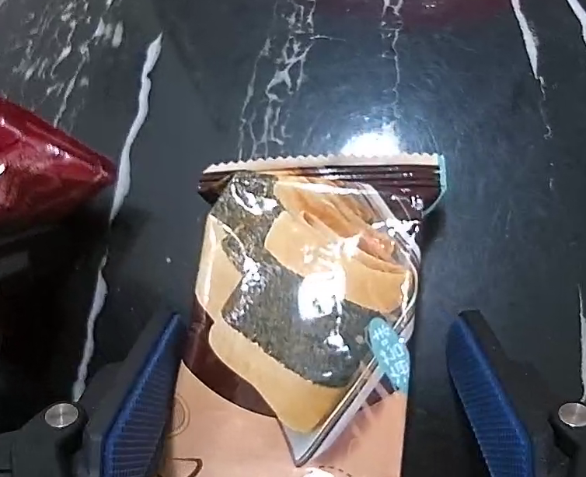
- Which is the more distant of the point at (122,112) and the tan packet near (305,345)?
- The point at (122,112) is the farther one.
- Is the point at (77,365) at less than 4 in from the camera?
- nope
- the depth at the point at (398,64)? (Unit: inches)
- Around 6.4 in.
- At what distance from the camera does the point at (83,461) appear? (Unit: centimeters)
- Looks like 6.8 cm.
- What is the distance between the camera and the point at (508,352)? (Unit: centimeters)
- Roughly 11.9 cm from the viewpoint.
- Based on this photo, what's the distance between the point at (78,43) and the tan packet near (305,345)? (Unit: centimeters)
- 18.8 cm or so.
